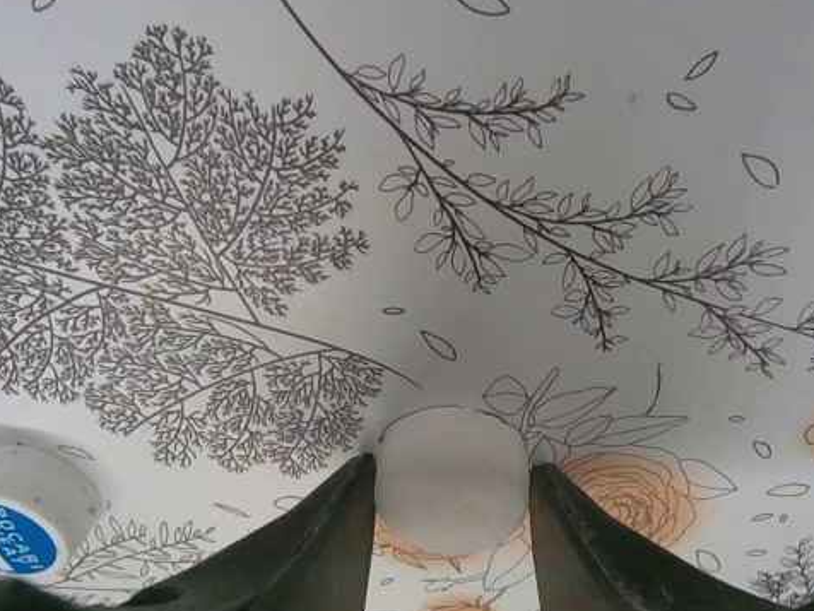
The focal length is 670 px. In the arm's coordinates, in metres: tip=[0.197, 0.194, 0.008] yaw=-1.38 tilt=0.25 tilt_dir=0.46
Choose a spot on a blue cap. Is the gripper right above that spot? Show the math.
Blue cap: at (11, 514)
Spot straight below the gripper: (450, 474)
Offset right in the picture ≈ -0.093 m
Offset up in the picture ≈ -0.002 m
Picture right, in the arm's axes = (cos(yaw), sin(yaw)) = (cos(-1.38), sin(-1.38)) = (0.190, -0.982)
Picture up, in the arm's axes = (-sin(yaw), cos(yaw)) = (0.982, 0.190)
Move = offset right × picture right + offset up × picture up = -0.093 × (0.190, -0.982) + (-0.002) × (0.982, 0.190) = (-0.020, 0.091) m
Goal = tip + move = (0.197, 0.194) + (-0.020, 0.091) = (0.177, 0.285) m
Length of the move = √((-0.020)² + 0.091²) = 0.093 m
Lined up (within 0.02 m)? 0.093 ≥ 0.02, so no
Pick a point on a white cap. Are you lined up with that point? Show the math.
White cap: at (454, 480)
Spot straight below the gripper: (450, 474)
Offset right in the picture ≈ 0.002 m
Offset up in the picture ≈ 0.009 m
Picture right, in the arm's axes = (cos(yaw), sin(yaw)) = (cos(-1.38), sin(-1.38)) = (0.190, -0.982)
Picture up, in the arm's axes = (-sin(yaw), cos(yaw)) = (0.982, 0.190)
Move = offset right × picture right + offset up × picture up = 0.002 × (0.190, -0.982) + 0.009 × (0.982, 0.190) = (0.009, 0.000) m
Goal = tip + move = (0.197, 0.194) + (0.009, 0.000) = (0.206, 0.194) m
Length of the move = √(0.009² + 0.000²) = 0.009 m
Lined up (within 0.02 m)? 0.009 < 0.02, so yes
